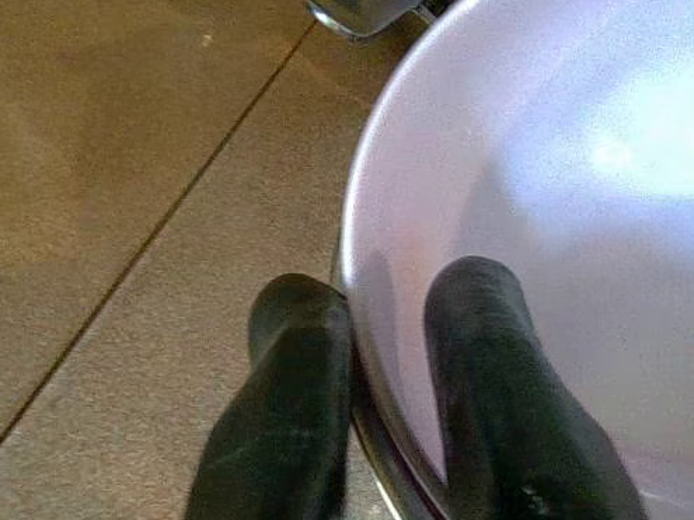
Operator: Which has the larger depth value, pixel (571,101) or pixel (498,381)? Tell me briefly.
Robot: That would be pixel (571,101).
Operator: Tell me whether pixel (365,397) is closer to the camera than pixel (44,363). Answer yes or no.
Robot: yes
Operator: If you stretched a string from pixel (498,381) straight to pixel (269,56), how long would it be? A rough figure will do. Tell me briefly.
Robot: About 192 mm, straight-line.
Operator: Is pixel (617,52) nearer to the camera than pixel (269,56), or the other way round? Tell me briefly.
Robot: That's pixel (617,52).
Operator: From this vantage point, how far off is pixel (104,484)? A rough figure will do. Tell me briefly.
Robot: Depth: 126 mm.
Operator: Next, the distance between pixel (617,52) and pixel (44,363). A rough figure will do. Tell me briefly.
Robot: That's roughly 160 mm.
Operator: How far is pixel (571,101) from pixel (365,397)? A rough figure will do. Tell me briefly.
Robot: Roughly 92 mm.
